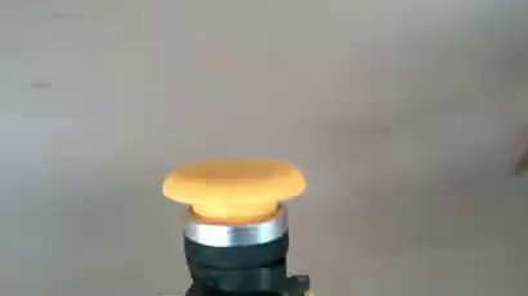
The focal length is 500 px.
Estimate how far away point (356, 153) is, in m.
0.266
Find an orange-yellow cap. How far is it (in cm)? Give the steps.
Location: (229, 192)
Opposite edges: (162, 191), (303, 191)
Apparent span = 303 - 162 = 141 px
True span: about 3.7 cm
Depth = focal length * true span / apparent span = 500 * 3.7 / 141 = 13.1 cm
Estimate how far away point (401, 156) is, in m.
0.266
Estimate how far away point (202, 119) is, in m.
0.266
